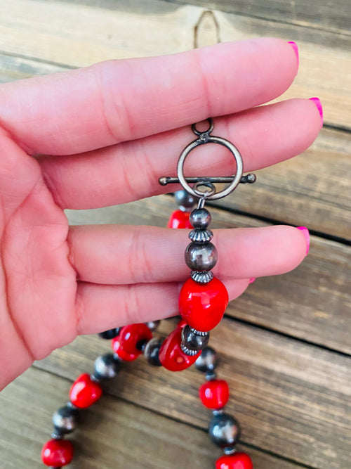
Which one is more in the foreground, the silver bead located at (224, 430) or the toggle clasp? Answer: the toggle clasp
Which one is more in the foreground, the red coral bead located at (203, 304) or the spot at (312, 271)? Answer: the red coral bead located at (203, 304)
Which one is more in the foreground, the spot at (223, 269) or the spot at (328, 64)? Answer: the spot at (223, 269)
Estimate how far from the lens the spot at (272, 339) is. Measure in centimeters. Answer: around 24.6 centimetres
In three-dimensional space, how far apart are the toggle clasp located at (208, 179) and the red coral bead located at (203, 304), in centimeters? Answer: around 4.0 centimetres
